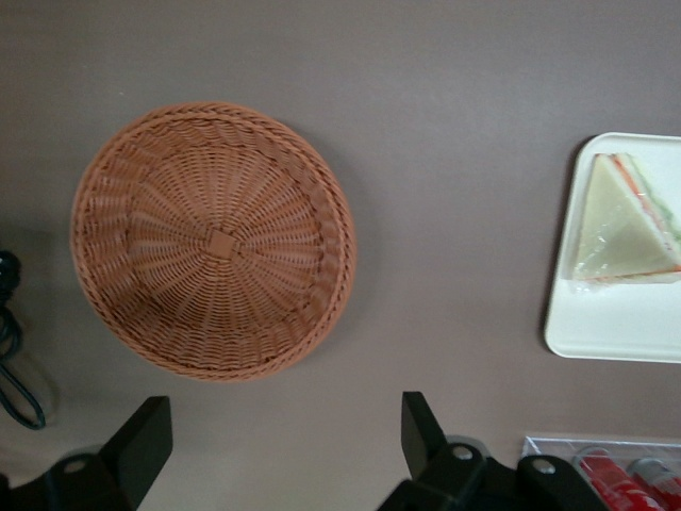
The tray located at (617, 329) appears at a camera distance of five hundred six millimetres.
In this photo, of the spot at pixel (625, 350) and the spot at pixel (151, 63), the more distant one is the spot at pixel (625, 350).
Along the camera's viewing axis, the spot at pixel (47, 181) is four hundred sixty millimetres out.
